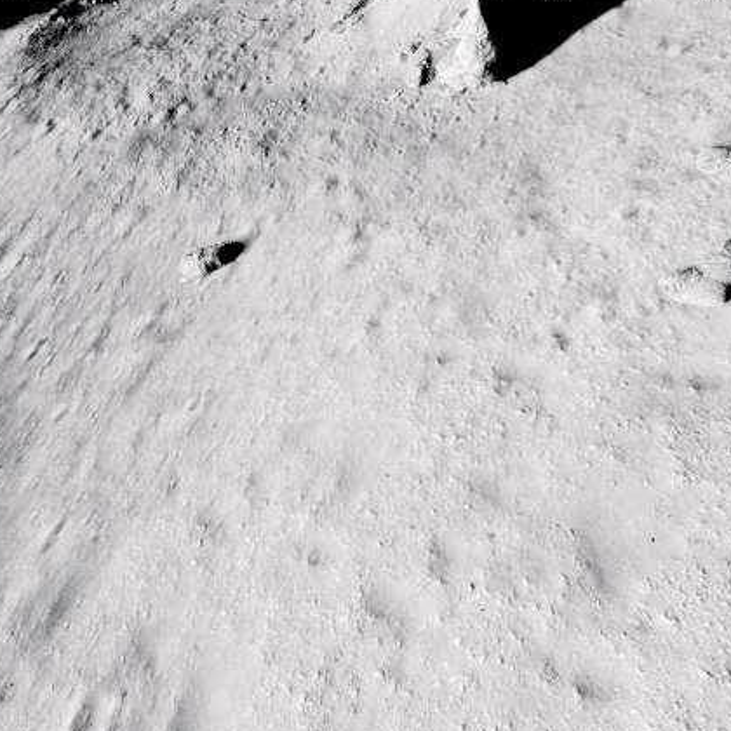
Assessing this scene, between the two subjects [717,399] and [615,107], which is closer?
[717,399]

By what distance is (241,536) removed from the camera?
9.42m

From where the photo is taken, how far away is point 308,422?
10.7m

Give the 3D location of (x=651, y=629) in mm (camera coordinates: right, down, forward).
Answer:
(2984, 2748, 5526)

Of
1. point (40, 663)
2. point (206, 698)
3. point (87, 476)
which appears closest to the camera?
point (206, 698)

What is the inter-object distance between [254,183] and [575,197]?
1191 centimetres

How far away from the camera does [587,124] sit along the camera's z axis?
1330cm

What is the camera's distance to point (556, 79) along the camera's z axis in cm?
1556

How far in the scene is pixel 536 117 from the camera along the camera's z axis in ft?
48.2

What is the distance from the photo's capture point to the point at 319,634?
24.4 feet

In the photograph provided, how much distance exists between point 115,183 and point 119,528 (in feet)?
59.3

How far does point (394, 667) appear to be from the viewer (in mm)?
6592

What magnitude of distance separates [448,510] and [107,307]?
14689mm

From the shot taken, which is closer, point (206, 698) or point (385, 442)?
point (206, 698)

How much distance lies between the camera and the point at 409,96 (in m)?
19.1

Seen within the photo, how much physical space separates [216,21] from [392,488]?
36.0 m

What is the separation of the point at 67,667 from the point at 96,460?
16.2 feet

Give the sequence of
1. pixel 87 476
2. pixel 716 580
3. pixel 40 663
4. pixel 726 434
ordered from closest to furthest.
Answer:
pixel 716 580
pixel 726 434
pixel 40 663
pixel 87 476

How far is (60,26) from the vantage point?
4675 cm

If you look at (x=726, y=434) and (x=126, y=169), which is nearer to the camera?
(x=726, y=434)

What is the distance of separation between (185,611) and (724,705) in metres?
7.40

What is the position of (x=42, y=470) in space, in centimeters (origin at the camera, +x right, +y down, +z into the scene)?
(-780, 259, 1380)

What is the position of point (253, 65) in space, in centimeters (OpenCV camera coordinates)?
(-518, -1399, 2711)
